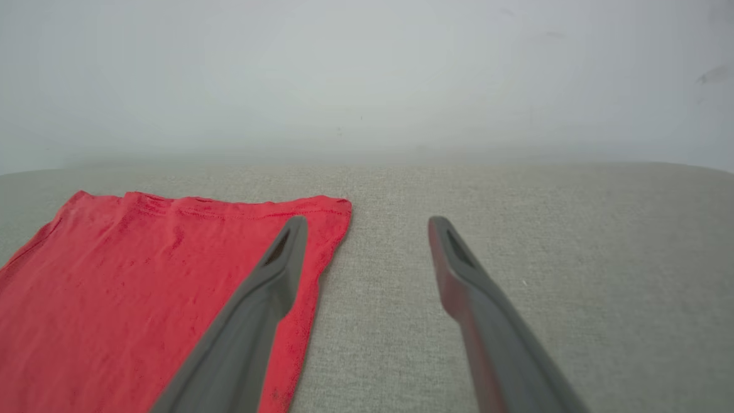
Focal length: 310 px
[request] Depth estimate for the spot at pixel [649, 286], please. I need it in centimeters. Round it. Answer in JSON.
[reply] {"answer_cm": 21}
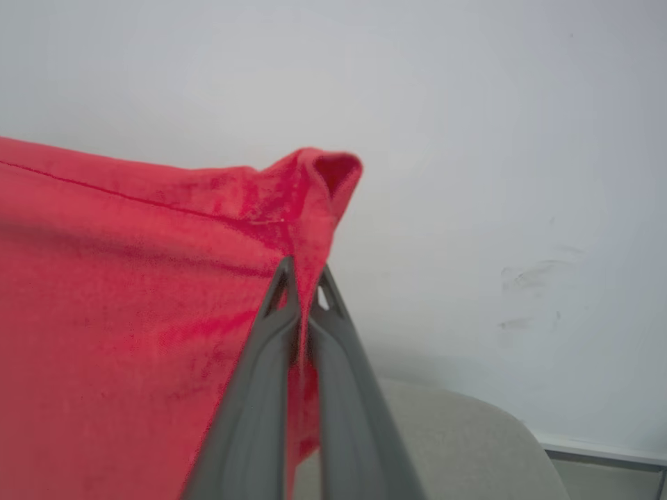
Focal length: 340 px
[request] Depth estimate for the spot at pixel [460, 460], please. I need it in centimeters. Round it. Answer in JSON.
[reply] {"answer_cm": 36}
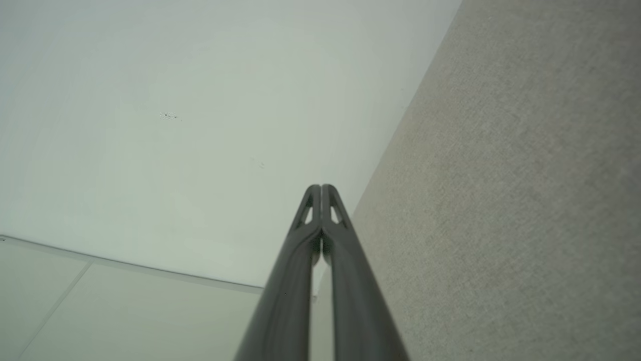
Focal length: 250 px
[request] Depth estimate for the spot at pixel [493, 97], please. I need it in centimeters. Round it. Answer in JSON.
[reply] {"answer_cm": 21}
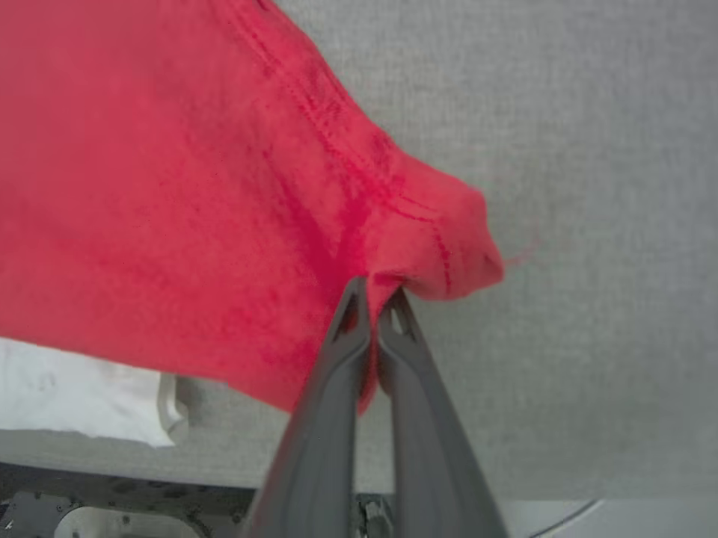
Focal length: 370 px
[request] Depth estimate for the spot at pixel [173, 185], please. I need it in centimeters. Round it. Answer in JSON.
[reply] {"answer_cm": 16}
